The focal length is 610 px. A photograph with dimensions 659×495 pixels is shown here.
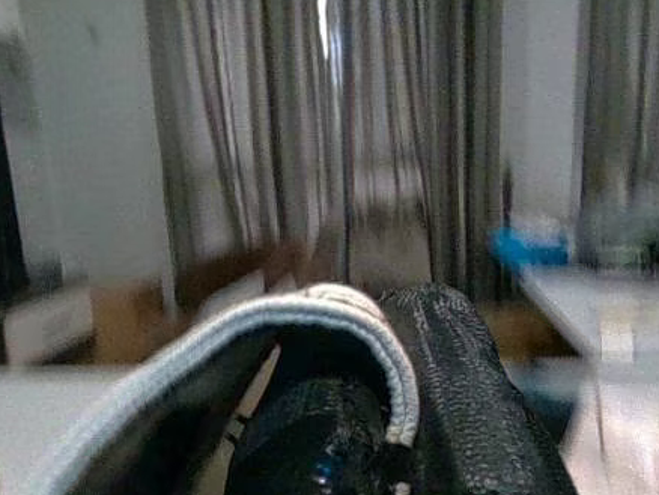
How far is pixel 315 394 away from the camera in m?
0.064

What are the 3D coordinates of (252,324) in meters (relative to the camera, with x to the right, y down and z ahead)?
(-0.009, 0.009, 0.069)

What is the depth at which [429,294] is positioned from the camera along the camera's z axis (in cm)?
8.7

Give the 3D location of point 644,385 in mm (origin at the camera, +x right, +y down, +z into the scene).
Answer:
(436, 192, 831)

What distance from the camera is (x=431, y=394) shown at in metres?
0.065

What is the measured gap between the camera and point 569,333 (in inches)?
43.42

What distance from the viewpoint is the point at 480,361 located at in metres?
0.069

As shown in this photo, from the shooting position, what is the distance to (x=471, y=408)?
61 mm

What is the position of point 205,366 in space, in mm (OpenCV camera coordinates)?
(-14, 13, 68)

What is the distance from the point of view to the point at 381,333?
69mm

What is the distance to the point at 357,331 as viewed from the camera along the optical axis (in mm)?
69

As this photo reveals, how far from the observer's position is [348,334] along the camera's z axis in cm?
6.9
